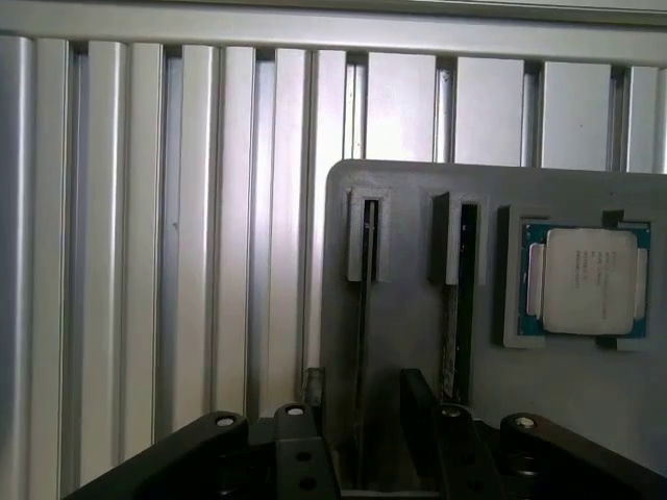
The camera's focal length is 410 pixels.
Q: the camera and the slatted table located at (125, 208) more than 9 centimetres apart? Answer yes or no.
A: yes
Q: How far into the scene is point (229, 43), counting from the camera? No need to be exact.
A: 18 centimetres
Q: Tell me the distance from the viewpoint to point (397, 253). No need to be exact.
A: 17 centimetres
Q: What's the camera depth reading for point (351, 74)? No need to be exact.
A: 18 centimetres
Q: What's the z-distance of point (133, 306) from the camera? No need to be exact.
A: 18 centimetres
